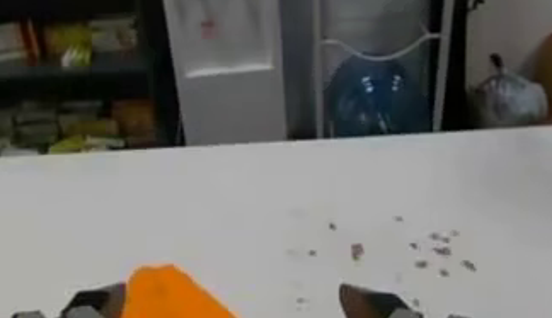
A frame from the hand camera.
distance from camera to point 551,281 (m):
0.35
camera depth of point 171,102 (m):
1.85
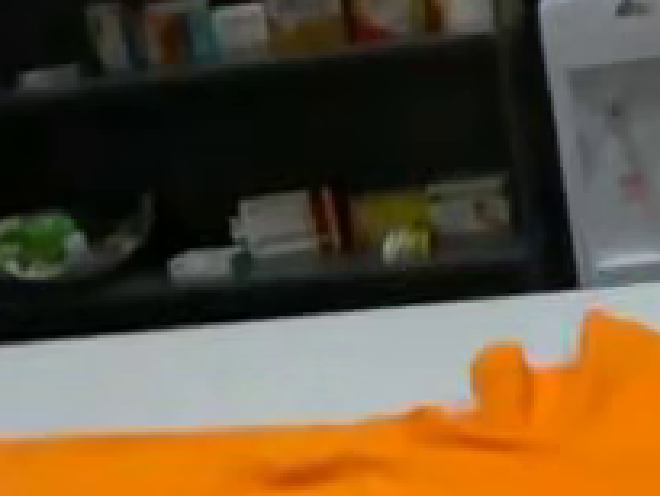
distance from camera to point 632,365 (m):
0.53
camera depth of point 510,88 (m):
1.68
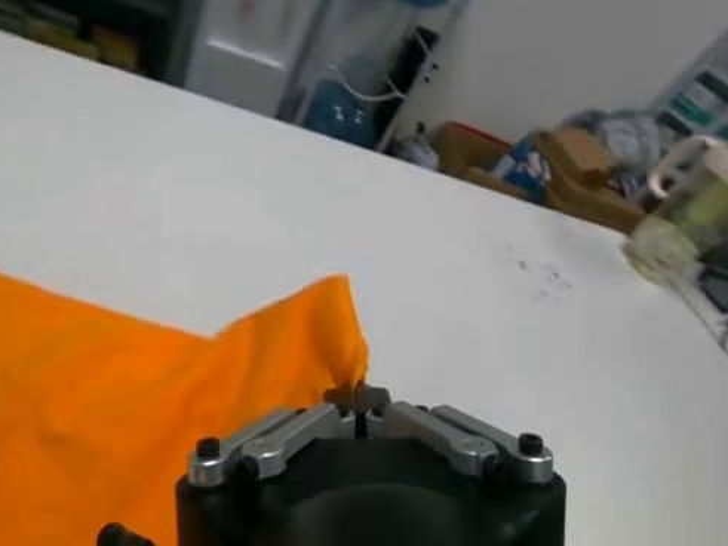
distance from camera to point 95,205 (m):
0.35
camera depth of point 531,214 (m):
0.72
